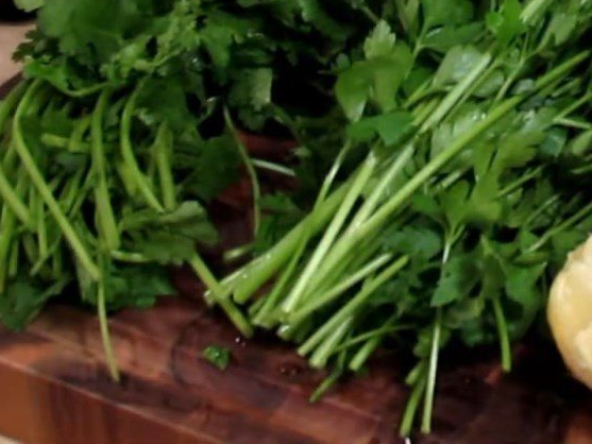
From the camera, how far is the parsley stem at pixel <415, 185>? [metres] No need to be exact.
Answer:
0.87 metres or so.
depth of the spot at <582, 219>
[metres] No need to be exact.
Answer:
It's about 0.90 metres away.
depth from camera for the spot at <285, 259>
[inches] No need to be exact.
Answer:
I'd estimate 35 inches.
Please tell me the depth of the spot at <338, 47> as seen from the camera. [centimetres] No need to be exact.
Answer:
Estimated at 96 centimetres.
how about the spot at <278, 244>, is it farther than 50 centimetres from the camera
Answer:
Yes
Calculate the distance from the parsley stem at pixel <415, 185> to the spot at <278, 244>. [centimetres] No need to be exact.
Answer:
Just about 6 centimetres.
